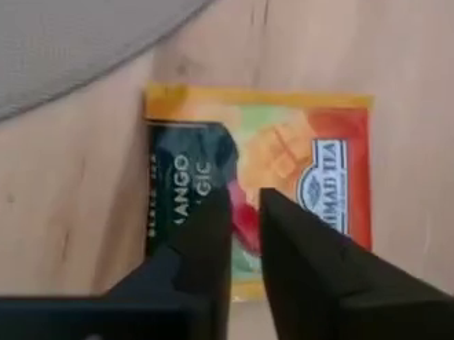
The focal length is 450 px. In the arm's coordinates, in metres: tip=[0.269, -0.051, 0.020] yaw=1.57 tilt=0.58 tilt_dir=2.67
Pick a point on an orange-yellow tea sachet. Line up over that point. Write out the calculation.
Orange-yellow tea sachet: pixel (244, 141)
Going straight down, the gripper lands at: (213, 210)
Gap right in the picture ≈ 0.008 m
Gap up in the picture ≈ 0.021 m
Picture right, in the arm's axes = (cos(yaw), sin(yaw)) = (cos(1.57), sin(1.57)) = (0.001, 1.000)
Picture up, in the arm's axes = (-sin(yaw), cos(yaw)) = (-1.000, 0.001)
Move = gap right * picture right + gap up * picture up = 0.008 * (0.001, 1.000) + 0.021 * (-1.000, 0.001) = (-0.021, 0.008) m
Target = tip + move = (0.269, -0.051) + (-0.021, 0.008) = (0.248, -0.043) m
Distance to move = sqrt((-0.021)^2 + 0.008^2) = 0.022 m
Lined up before the move (within 0.02 m)? 0.022 >= 0.02, so no
